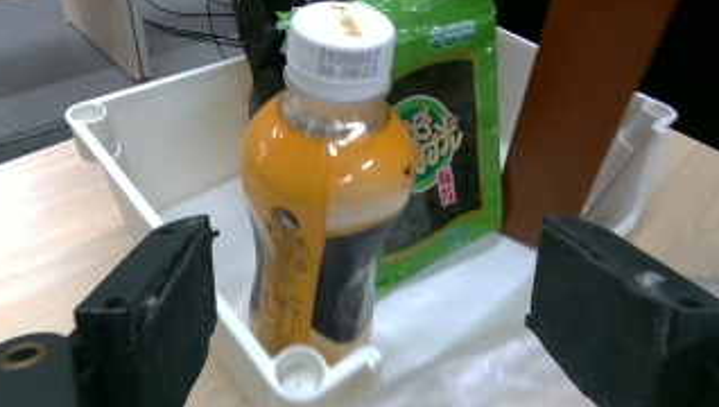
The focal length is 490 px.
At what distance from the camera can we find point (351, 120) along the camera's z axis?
0.145 metres

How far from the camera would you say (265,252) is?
181 mm

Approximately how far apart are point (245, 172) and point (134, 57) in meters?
1.538

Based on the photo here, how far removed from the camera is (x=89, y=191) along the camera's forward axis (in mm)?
306

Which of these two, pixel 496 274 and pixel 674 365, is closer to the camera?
pixel 674 365

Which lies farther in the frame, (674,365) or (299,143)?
(299,143)

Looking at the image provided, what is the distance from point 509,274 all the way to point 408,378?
0.101 m

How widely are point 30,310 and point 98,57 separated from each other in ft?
5.402

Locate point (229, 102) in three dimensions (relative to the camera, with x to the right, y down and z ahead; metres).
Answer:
(-0.079, -0.061, 0.296)

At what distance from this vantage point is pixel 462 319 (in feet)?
0.896

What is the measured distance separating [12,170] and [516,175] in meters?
0.322

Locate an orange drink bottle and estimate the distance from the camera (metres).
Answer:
(324, 191), 0.148 metres

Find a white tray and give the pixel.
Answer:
(120, 154)

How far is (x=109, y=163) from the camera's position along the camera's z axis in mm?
211

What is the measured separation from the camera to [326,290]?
0.183 m

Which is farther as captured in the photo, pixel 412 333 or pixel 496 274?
pixel 496 274

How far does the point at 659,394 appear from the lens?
70 mm

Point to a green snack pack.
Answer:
(444, 130)

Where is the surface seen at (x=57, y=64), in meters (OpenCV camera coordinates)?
(-0.991, -0.457, 1.558)

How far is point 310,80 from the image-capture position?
0.136 meters
